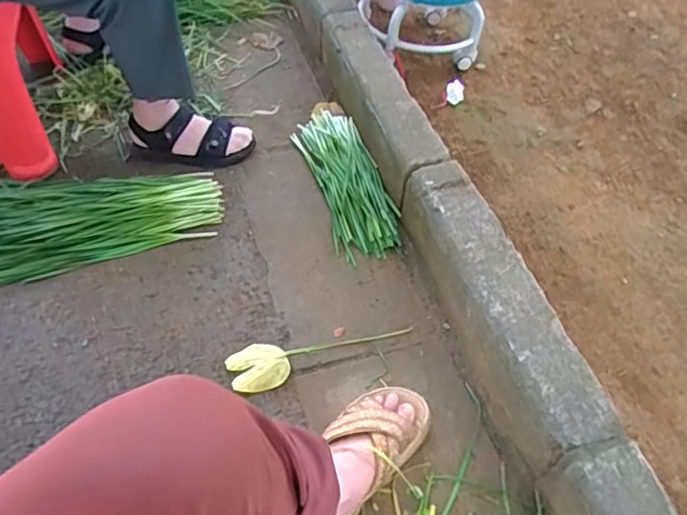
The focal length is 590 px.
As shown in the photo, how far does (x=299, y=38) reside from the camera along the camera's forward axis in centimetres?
139.0

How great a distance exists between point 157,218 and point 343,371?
16.34 inches

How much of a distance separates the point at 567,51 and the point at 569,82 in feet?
0.43

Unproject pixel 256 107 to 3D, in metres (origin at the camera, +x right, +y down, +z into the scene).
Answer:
(-0.180, -0.313, 1.232)

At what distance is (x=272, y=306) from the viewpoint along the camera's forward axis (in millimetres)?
923

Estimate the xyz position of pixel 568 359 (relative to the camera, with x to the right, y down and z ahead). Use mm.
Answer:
(285, 129, 747)

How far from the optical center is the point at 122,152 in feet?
3.68

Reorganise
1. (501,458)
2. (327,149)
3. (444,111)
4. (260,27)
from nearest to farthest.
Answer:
(501,458), (327,149), (444,111), (260,27)

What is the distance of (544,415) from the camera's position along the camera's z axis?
714mm

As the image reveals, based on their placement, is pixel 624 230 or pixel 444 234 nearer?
pixel 444 234

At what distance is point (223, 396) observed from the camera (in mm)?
361

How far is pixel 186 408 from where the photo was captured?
34.8 cm

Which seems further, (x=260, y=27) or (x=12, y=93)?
(x=260, y=27)

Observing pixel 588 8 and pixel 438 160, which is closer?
pixel 438 160

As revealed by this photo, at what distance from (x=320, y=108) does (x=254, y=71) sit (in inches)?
8.28

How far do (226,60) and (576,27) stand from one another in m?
0.87

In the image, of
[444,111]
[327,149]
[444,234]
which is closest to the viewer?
[444,234]

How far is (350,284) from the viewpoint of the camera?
3.151 ft

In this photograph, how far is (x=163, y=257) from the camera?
0.97m

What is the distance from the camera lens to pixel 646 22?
1549mm

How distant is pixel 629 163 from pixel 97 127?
1.06 meters

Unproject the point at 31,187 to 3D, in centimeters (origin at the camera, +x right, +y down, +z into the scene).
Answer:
(-54.7, -12.4, 103.7)

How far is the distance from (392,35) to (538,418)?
84.5 cm
